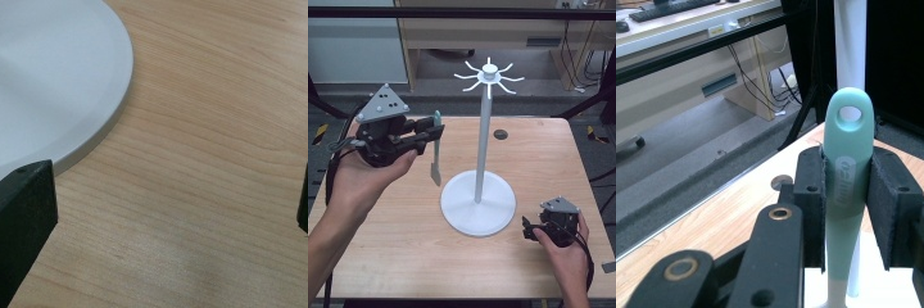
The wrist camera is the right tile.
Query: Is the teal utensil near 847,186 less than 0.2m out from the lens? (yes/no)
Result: yes
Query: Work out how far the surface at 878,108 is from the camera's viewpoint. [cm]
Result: 164cm
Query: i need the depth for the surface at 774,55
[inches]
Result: 71in
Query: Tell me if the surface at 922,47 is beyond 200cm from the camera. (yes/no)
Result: no
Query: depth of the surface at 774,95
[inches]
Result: 80in
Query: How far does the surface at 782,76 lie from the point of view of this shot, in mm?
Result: 2045mm
